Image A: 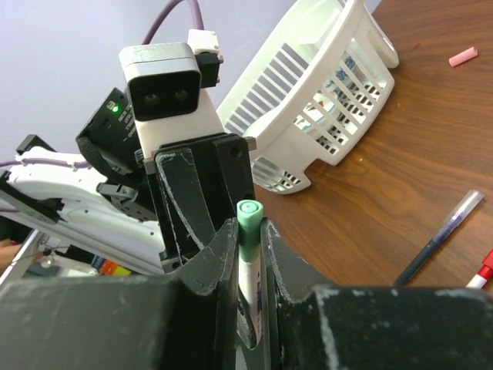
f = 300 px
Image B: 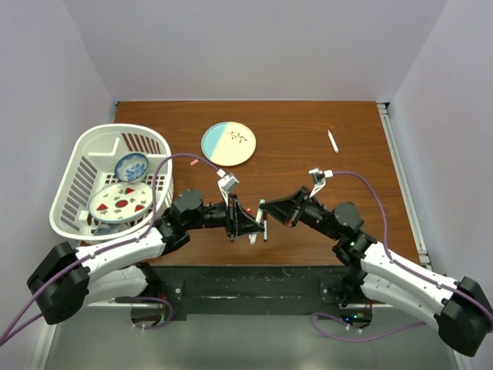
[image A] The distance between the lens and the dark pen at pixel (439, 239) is 30.9 cm.
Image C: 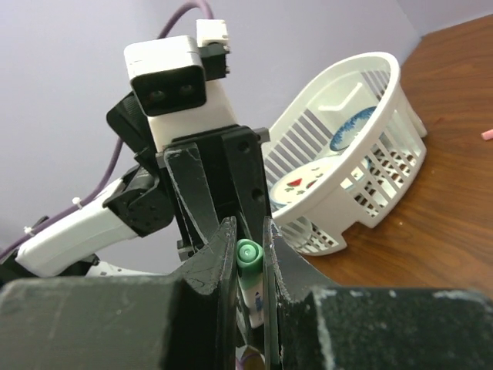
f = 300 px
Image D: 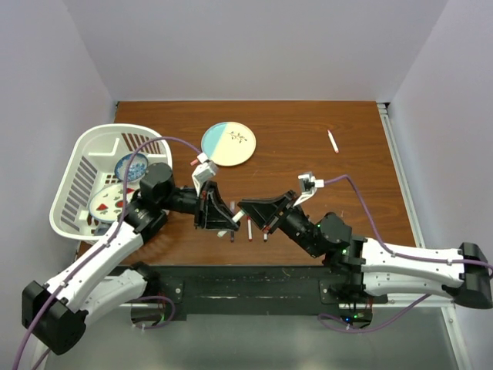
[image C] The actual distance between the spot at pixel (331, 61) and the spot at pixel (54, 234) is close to 69.5 cm.
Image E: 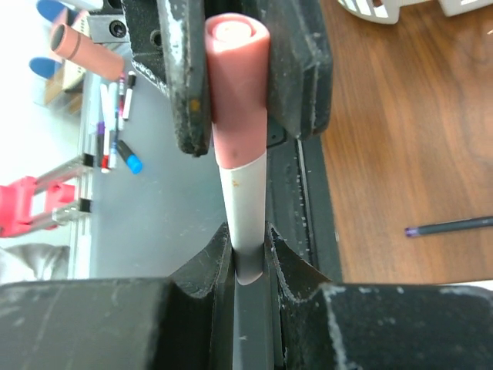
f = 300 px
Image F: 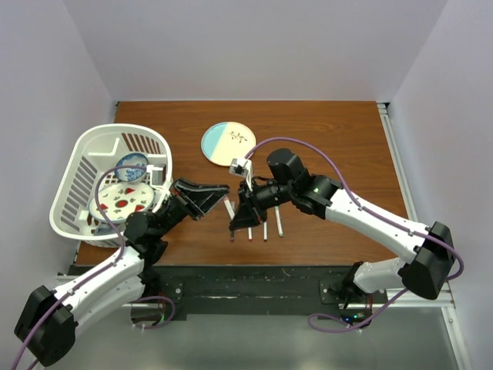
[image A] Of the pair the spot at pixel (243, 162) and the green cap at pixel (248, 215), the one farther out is the spot at pixel (243, 162).
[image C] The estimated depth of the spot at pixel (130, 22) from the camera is 59.0 cm.
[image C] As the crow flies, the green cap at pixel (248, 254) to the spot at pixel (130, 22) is 63.6 cm.
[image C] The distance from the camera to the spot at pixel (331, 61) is 75.3 cm.
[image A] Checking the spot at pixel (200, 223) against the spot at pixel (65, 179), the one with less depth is the spot at pixel (200, 223).
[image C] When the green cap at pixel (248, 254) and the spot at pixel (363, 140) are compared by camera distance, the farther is the spot at pixel (363, 140).
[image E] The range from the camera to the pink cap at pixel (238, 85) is 6.1 cm.
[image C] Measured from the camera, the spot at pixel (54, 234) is 36.0 cm away.
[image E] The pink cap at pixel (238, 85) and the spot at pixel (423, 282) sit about 31.7 cm from each other.
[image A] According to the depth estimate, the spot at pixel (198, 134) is 21.0 cm from the camera.
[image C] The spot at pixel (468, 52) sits 60.8 cm from the camera.
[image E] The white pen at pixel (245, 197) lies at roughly 9.2 cm from the camera.
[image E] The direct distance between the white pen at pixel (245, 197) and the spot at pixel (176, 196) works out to 44.8 cm.
